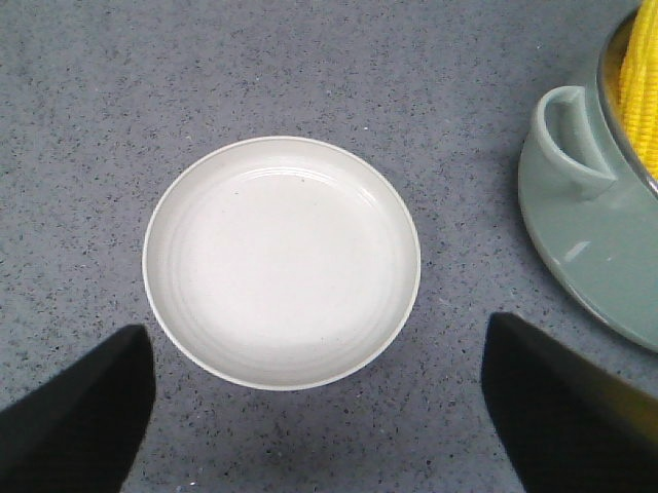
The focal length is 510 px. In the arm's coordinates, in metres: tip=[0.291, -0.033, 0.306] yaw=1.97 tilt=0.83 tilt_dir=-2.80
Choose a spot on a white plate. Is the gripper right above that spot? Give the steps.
White plate: at (282, 262)
Where the gripper would land: (284, 428)
Error right in the picture: about -0.005 m
Error up in the picture: about 0.111 m
Picture right, in the arm's axes = (cos(yaw), sin(yaw)) = (cos(1.97), sin(1.97)) = (-0.389, 0.921)
Picture up, in the arm's axes = (-sin(yaw), cos(yaw)) = (-0.921, -0.389)
Move = error right * picture right + error up * picture up = -0.005 * (-0.389, 0.921) + 0.111 * (-0.921, -0.389) = (-0.100, -0.048) m
Target = tip + move = (0.291, -0.033) + (-0.100, -0.048) = (0.191, -0.081) m
Length of the move = sqrt((-0.100)^2 + (-0.048)^2) = 0.111 m
Lined up (within 0.02 m)? 0.111 >= 0.02, so no
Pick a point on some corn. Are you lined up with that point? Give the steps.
Corn: at (638, 74)
Where the gripper would land: (284, 428)
Error right in the picture: about 0.207 m
Error up in the picture: about 0.195 m
Picture right, in the arm's axes = (cos(yaw), sin(yaw)) = (cos(1.97), sin(1.97)) = (-0.389, 0.921)
Picture up, in the arm's axes = (-sin(yaw), cos(yaw)) = (-0.921, -0.389)
Move = error right * picture right + error up * picture up = 0.207 * (-0.389, 0.921) + 0.195 * (-0.921, -0.389) = (-0.260, 0.115) m
Target = tip + move = (0.291, -0.033) + (-0.260, 0.115) = (0.031, 0.082) m
Length of the move = sqrt((-0.260)^2 + 0.115^2) = 0.284 m
Lined up (within 0.02 m)? 0.284 >= 0.02, so no
